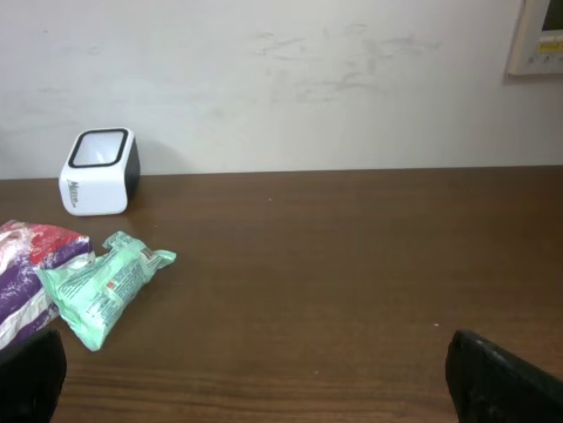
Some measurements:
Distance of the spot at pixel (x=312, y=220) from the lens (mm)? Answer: 497 mm
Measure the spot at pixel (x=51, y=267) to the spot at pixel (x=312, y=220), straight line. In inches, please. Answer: 11.9 in
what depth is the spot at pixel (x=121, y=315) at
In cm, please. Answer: 34.7 cm
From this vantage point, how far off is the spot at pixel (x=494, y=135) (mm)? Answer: 616 mm
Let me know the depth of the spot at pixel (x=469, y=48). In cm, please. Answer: 55.1 cm
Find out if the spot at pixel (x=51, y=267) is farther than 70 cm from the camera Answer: no
